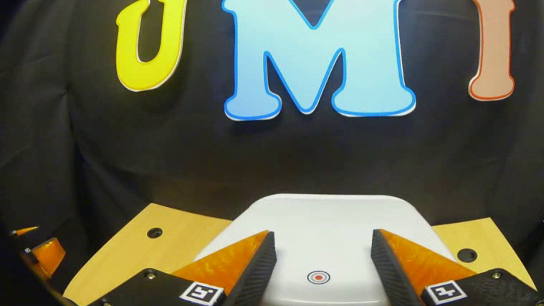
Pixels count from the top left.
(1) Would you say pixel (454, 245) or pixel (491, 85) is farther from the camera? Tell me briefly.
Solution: Of pixel (454, 245) and pixel (491, 85), the more remote from the camera is pixel (454, 245).
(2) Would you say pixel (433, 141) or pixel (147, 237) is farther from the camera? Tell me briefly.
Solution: Of pixel (433, 141) and pixel (147, 237), the more remote from the camera is pixel (147, 237).
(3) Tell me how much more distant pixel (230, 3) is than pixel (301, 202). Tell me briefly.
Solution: Depth-wise, pixel (230, 3) exceeds pixel (301, 202) by 8.5 cm.
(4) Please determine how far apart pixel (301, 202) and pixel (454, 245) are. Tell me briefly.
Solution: The real-world distance between pixel (301, 202) and pixel (454, 245) is approximately 45.2 cm.
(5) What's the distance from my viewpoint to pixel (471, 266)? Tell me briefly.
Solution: From the lens, pixel (471, 266) is about 29.6 cm away.
